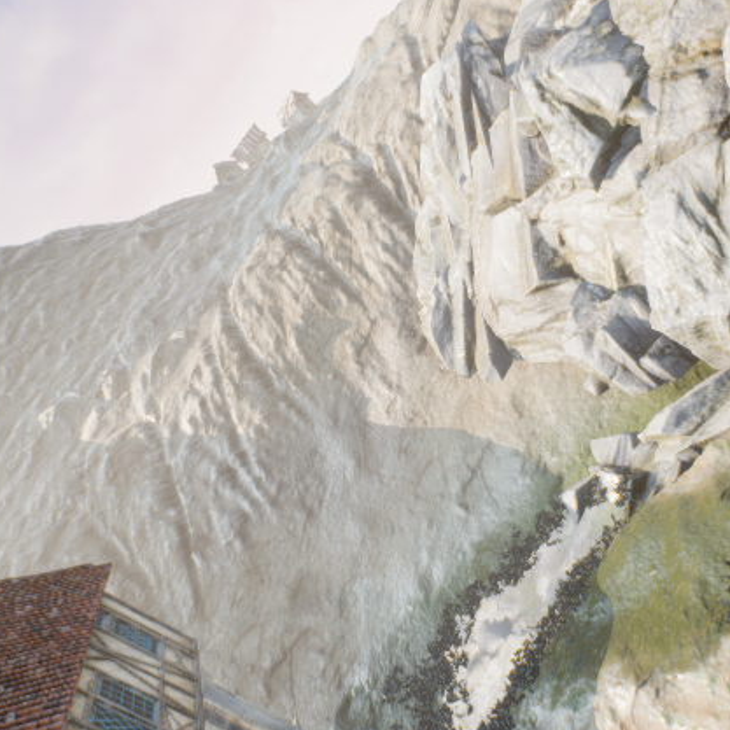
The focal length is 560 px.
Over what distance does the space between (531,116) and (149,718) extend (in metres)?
23.4

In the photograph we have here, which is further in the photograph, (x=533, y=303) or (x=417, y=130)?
(x=417, y=130)

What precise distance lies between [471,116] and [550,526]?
1932 cm

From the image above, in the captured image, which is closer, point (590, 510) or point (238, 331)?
point (590, 510)

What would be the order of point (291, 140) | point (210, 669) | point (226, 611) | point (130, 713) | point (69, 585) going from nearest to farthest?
point (130, 713)
point (69, 585)
point (210, 669)
point (226, 611)
point (291, 140)

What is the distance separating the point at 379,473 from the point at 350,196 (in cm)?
2240

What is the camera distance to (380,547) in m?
28.1

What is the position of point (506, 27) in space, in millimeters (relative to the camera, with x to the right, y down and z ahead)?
(8802, -21039, 33809)

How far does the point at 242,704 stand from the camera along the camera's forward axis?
14286 millimetres

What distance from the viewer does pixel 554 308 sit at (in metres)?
24.4

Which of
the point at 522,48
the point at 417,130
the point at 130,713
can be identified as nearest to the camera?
the point at 130,713

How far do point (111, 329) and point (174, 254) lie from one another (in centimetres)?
1352

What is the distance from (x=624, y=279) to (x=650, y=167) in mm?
4103

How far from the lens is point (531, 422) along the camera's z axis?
966 inches

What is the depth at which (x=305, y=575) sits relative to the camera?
1208 inches

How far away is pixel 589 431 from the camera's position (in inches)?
855

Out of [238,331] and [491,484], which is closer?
[491,484]

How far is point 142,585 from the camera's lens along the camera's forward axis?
3758 centimetres

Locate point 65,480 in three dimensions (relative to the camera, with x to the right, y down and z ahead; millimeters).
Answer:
(-27631, 10526, 52459)

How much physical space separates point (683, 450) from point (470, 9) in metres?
34.1

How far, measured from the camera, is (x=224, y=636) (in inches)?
1224

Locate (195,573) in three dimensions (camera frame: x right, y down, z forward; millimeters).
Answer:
(-10548, 12847, 35504)

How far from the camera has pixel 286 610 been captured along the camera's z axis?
29.9 metres
